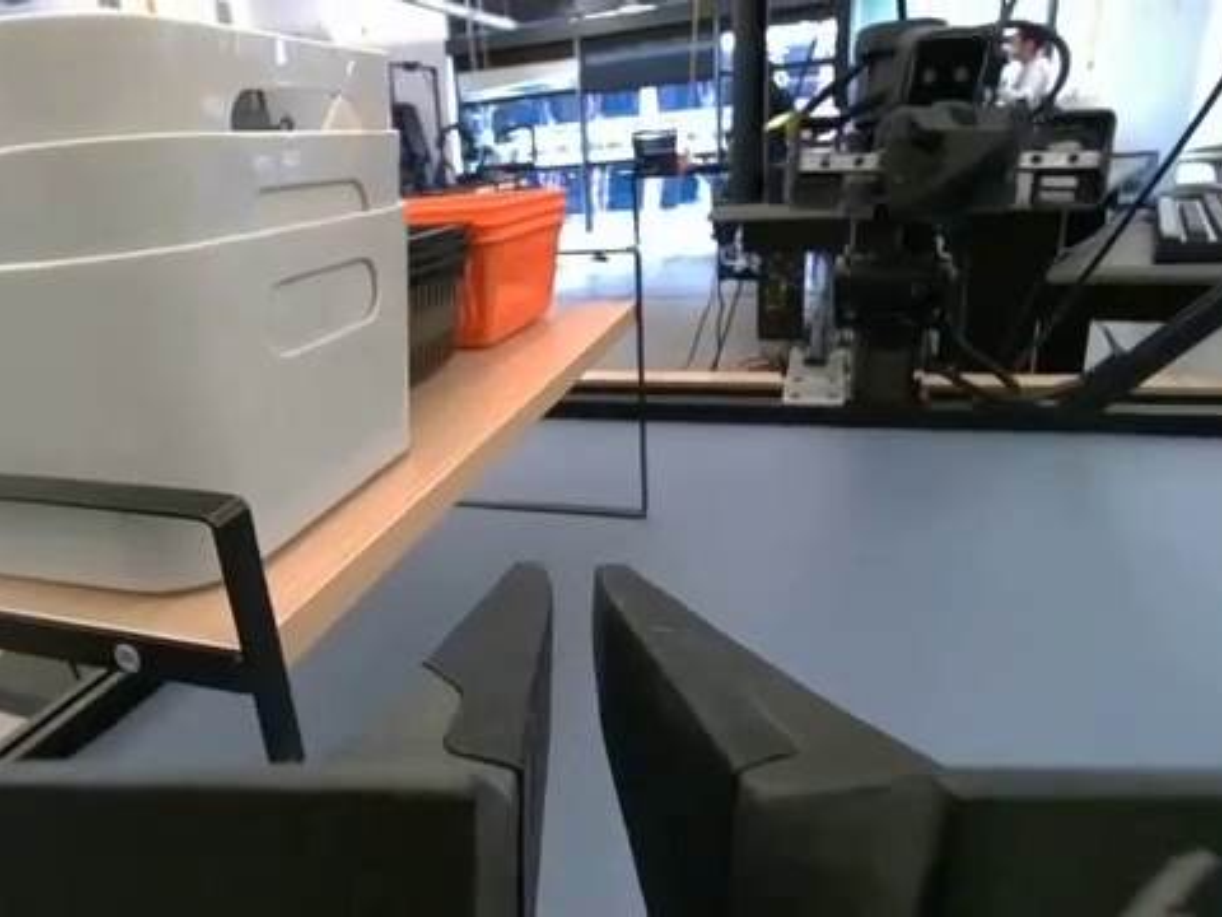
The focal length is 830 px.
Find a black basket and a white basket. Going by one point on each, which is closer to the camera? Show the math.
Black basket: pixel (436, 240), depth ≈ 37.0 cm
White basket: pixel (72, 199), depth ≈ 16.3 cm
Depths: 16.3 < 37.0
Closer to the camera: white basket
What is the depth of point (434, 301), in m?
0.39
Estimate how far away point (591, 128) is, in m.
3.56
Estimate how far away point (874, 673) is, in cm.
38.6
